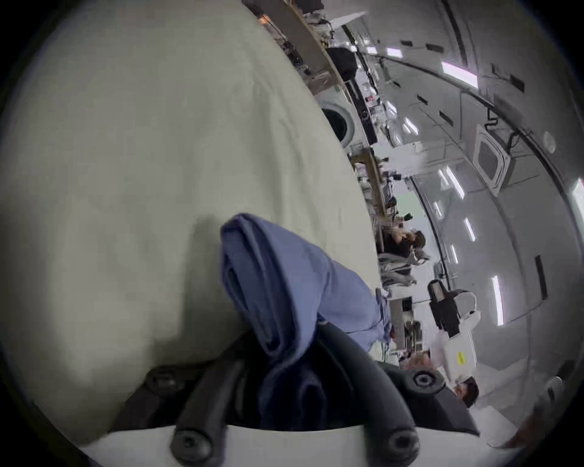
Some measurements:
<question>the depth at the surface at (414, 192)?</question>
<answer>187.8 in or so.</answer>
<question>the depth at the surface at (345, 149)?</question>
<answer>49.8 in or so.</answer>
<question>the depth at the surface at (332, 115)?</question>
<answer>40.6 in or so.</answer>
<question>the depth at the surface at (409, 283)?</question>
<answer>78.8 in or so.</answer>
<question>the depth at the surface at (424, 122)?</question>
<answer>192.9 in or so.</answer>
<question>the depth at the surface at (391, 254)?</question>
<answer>64.1 in or so.</answer>
